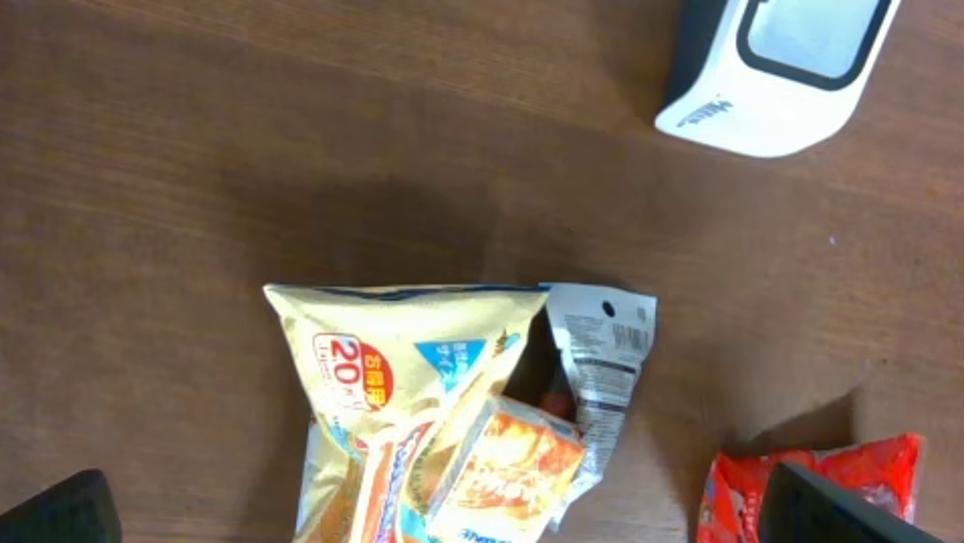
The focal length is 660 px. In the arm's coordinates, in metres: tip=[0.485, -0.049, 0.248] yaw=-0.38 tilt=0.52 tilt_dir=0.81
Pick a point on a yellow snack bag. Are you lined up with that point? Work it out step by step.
Yellow snack bag: at (404, 352)
Going straight down, the gripper lands at: (350, 362)
Gap right in the image ≈ 0.023 m
Gap up in the image ≈ 0.004 m
Image right, in the arm's axes = (cos(yaw), sin(yaw)) = (cos(-0.38), sin(-0.38)) = (0.929, -0.371)
Image up, in the arm's axes = (-sin(yaw), cos(yaw)) = (0.371, 0.929)
Move = gap right × image right + gap up × image up = 0.023 × (0.929, -0.371) + 0.004 × (0.371, 0.929) = (0.023, -0.005) m
New position = tip + move = (0.485, -0.049) + (0.023, -0.005) = (0.508, -0.054) m
Distance to move = √(0.023² + (-0.005)²) = 0.024 m
Lined up (within 0.02 m)? 0.024 ≥ 0.02, so no
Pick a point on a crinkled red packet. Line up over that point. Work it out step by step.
Crinkled red packet: at (870, 469)
Going straight down, the gripper lands at: (350, 362)
Gap right in the image ≈ 0.298 m
Gap up in the image ≈ -0.070 m
Image right, in the arm's axes = (cos(yaw), sin(yaw)) = (cos(-0.38), sin(-0.38)) = (0.929, -0.371)
Image up, in the arm's axes = (-sin(yaw), cos(yaw)) = (0.371, 0.929)
Move = gap right × image right + gap up × image up = 0.298 × (0.929, -0.371) + (-0.070) × (0.371, 0.929) = (0.251, -0.176) m
New position = tip + move = (0.485, -0.049) + (0.251, -0.176) = (0.736, -0.225) m
Distance to move = √(0.251² + (-0.176)²) = 0.307 m
Lined up before moving (within 0.02 m)? 0.307 ≥ 0.02, so no
